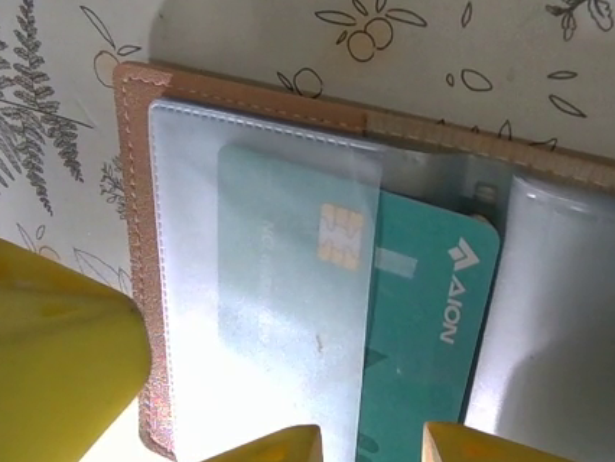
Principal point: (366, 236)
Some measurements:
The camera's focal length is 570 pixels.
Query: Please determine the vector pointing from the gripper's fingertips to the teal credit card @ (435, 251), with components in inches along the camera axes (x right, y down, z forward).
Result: 0.4, -1.3, -0.1
